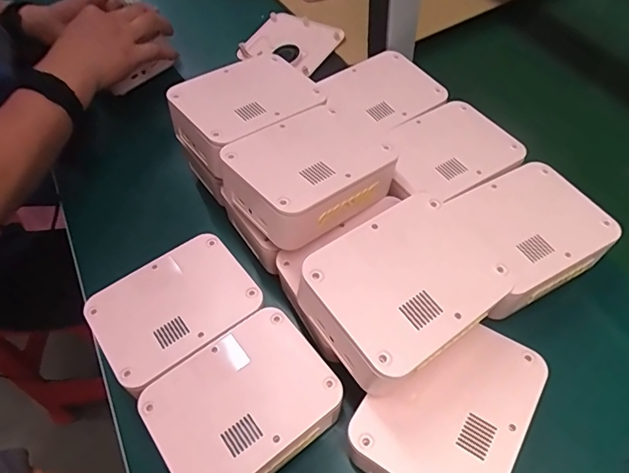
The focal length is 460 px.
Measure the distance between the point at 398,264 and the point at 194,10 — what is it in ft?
1.985

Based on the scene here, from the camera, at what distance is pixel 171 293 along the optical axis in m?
0.387

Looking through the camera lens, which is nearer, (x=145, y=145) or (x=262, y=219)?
(x=262, y=219)

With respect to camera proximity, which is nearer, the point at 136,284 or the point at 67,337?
the point at 136,284

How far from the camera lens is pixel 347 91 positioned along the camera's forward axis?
1.517ft

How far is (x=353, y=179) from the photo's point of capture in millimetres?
361

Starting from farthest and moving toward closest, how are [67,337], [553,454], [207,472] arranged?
[67,337]
[553,454]
[207,472]

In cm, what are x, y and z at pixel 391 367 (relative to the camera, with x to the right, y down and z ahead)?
(4.6, 7.8, 27.6)

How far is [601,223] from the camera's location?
0.378m

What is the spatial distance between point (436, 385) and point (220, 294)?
0.183 m

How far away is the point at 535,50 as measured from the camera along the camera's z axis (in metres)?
0.573

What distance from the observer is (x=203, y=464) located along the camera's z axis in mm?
308

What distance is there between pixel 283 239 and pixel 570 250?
0.223 m

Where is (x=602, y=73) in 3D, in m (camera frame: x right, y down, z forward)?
(0.345, -0.195, 0.555)

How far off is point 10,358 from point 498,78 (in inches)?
44.38

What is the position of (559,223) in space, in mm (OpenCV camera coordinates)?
(200, -11, 378)

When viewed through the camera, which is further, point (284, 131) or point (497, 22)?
point (497, 22)

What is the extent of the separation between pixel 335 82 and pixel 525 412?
1.120ft

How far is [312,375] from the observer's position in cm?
34.0

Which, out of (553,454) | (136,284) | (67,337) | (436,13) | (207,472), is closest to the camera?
(207,472)

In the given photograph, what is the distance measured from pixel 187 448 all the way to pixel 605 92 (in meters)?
0.577

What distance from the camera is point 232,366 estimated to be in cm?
34.9

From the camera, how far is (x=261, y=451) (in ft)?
1.021
